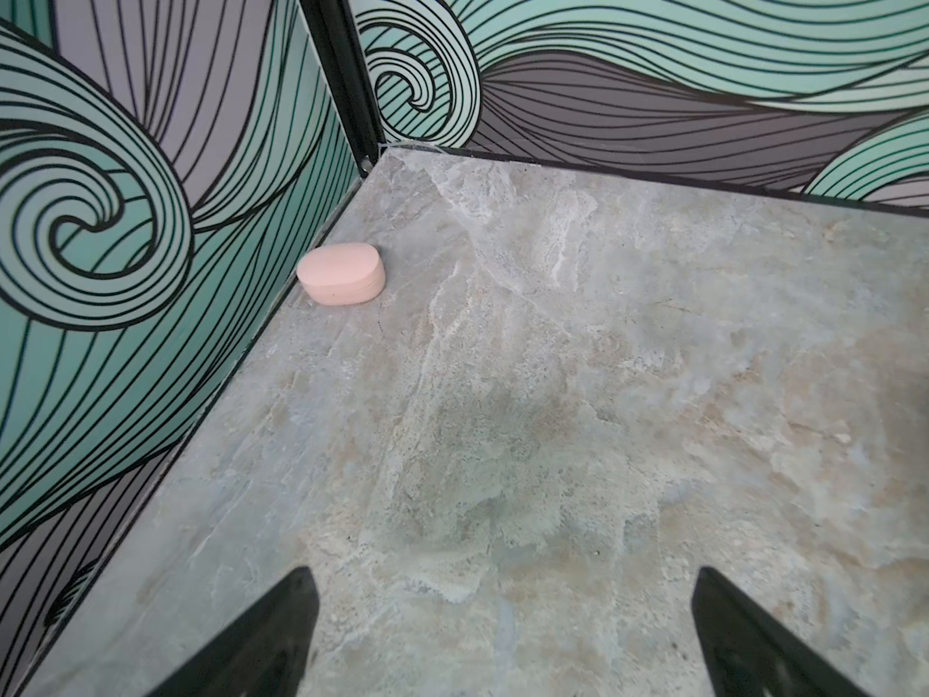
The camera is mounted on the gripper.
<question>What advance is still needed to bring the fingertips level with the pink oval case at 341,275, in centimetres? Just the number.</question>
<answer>21.2</answer>
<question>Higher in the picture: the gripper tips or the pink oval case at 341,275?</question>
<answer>the pink oval case at 341,275</answer>
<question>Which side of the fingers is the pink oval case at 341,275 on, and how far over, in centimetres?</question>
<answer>11.6 left</answer>
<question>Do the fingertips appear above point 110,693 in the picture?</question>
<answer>yes</answer>
